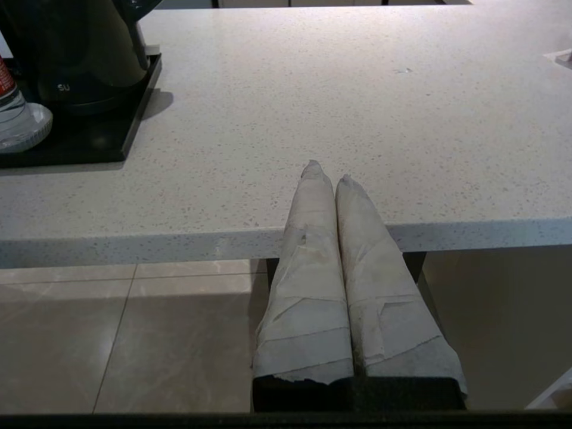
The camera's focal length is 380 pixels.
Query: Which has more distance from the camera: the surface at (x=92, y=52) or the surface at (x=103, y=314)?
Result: the surface at (x=103, y=314)
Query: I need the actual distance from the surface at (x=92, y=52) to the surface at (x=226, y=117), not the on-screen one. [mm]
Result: roughly 154 millimetres
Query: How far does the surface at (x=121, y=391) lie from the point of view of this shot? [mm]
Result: roughly 1089 millimetres
